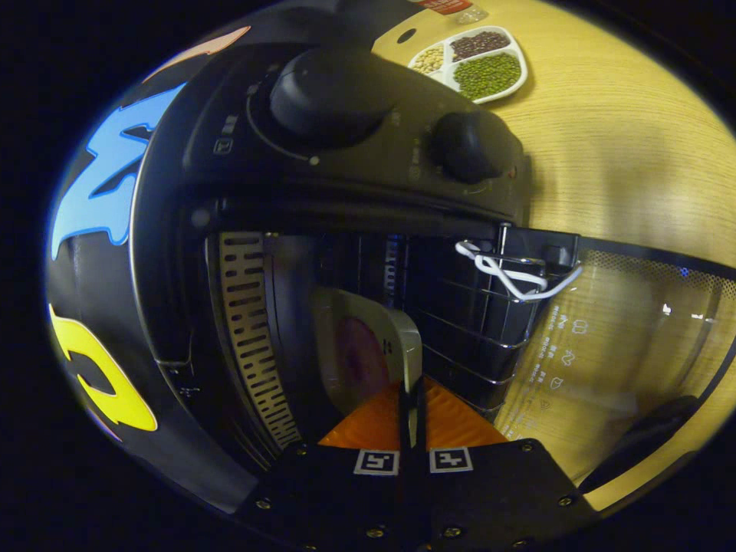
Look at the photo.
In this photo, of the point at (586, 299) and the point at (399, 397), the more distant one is the point at (586, 299).
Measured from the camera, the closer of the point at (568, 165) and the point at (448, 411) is the point at (448, 411).
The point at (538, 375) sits 19.0 cm from the camera.
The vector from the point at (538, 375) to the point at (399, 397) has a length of 18.1 cm.
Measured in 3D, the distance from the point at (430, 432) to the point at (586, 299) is 18.2 cm.
